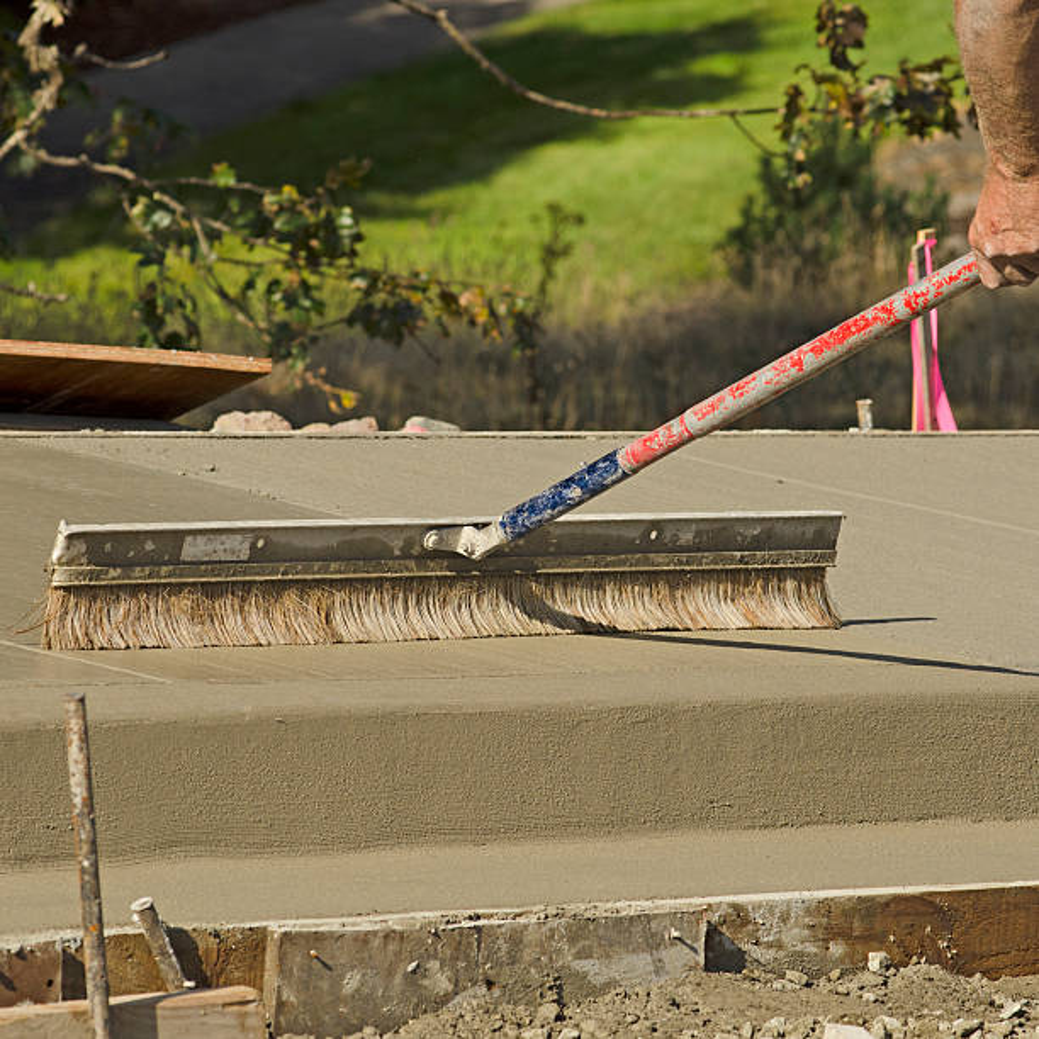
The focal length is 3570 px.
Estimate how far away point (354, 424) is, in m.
15.000
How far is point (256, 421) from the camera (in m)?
15.258
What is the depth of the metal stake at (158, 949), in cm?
625.0
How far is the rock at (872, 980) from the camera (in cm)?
705.9
